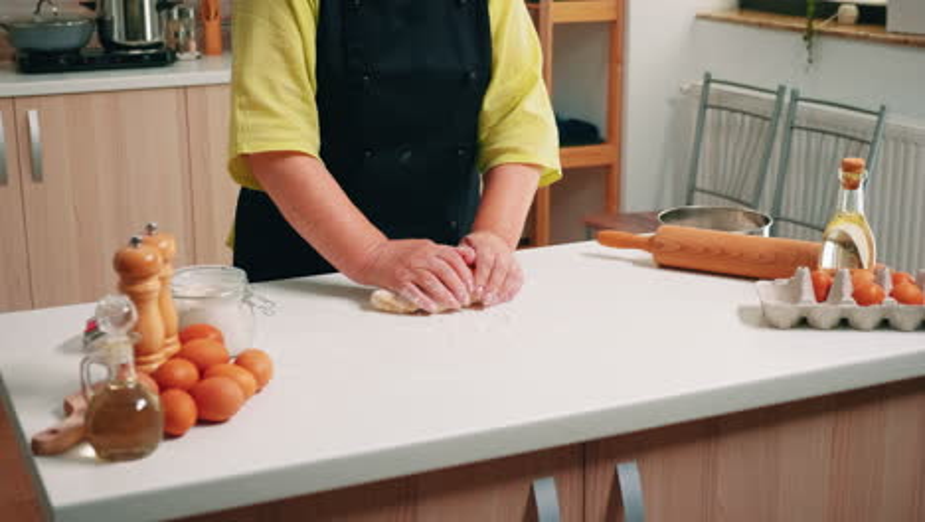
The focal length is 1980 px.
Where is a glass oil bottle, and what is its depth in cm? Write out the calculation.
Pixel: (119, 390)
Edges: (109, 297), (127, 459)
Size in pixels = √((127 − 109)² + (459 − 297)²) = 163 px
Physical size ≈ 18.3 cm
Distance from the camera = focal length × physical size ÷ size in pixels = 1980 × 18.3 ÷ 163 = 222.3 cm
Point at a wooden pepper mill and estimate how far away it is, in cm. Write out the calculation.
Pixel: (145, 299)
Edges: (135, 236), (153, 370)
Size in pixels = √((153 − 135)² + (370 − 236)²) = 135 px
Physical size ≈ 16.2 cm
Distance from the camera = focal length × physical size ÷ size in pixels = 1980 × 16.2 ÷ 135 = 237.6 cm
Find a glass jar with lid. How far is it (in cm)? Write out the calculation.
Pixel: (218, 303)
Edges: (174, 273), (253, 325)
Size in pixels = √((253 − 174)² + (325 − 273)²) = 95 px
Physical size ≈ 12.0 cm
Distance from the camera = focal length × physical size ÷ size in pixels = 1980 × 12.0 ÷ 95 = 250.1 cm
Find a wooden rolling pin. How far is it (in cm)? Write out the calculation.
Pixel: (718, 252)
Edges: (597, 240), (817, 261)
Size in pixels = √((817 − 597)² + (261 − 240)²) = 221 px
Physical size ≈ 32.2 cm
Distance from the camera = focal length × physical size ÷ size in pixels = 1980 × 32.2 ÷ 221 = 288.5 cm
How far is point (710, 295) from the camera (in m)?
2.815
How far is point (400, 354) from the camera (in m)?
2.557
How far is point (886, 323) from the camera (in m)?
2.686
